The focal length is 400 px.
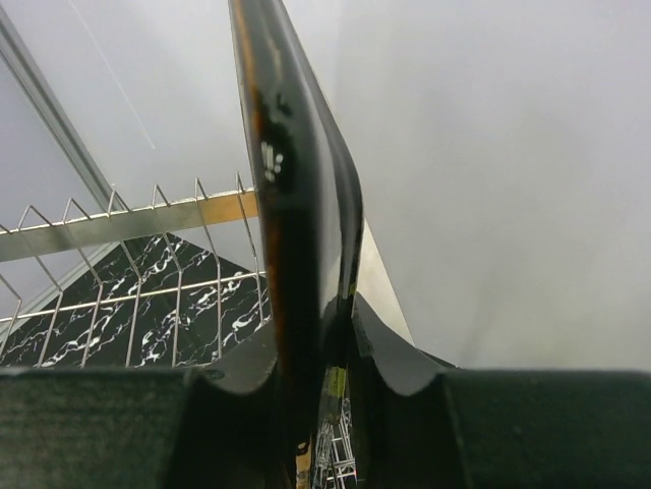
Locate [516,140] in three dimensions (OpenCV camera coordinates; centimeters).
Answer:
(14.7, -8.5, 31.1)

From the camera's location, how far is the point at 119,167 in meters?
0.714

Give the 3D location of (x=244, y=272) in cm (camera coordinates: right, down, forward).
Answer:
(-15.6, 4.3, 73.2)

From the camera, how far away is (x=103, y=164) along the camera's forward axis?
741 mm

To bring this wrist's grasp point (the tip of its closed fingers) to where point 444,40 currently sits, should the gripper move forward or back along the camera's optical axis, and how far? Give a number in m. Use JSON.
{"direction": "forward", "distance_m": 0.139}

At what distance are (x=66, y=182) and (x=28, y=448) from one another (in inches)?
34.18

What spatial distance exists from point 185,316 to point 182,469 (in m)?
0.692

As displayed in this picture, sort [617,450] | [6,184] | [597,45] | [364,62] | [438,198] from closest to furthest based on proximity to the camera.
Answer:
[617,450], [597,45], [364,62], [438,198], [6,184]

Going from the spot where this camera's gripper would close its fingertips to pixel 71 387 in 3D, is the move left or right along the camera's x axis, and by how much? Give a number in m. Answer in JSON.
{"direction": "left", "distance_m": 0.020}

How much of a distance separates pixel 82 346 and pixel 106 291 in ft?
0.362

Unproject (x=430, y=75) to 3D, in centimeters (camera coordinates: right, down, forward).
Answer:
(7.9, -13.5, 31.1)

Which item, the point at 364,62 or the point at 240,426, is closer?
the point at 240,426

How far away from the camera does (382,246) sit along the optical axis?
486mm

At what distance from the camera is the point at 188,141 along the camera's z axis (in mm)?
541

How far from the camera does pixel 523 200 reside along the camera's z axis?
0.344 m

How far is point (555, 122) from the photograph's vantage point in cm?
28.7

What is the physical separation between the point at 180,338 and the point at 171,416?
0.669 metres

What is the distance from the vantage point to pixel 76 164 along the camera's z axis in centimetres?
73.9

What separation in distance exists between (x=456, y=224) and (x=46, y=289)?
2.479ft

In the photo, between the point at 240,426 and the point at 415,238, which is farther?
the point at 415,238

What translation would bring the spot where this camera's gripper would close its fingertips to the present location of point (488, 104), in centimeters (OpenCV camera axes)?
(12.4, -13.0, 15.4)

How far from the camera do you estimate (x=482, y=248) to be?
40.6cm

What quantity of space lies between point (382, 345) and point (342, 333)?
0.018 m

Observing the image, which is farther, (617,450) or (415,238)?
(415,238)

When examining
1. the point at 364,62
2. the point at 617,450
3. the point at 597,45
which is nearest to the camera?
the point at 617,450

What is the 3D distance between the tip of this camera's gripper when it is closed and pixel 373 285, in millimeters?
37

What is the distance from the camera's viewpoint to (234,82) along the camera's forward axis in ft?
1.389
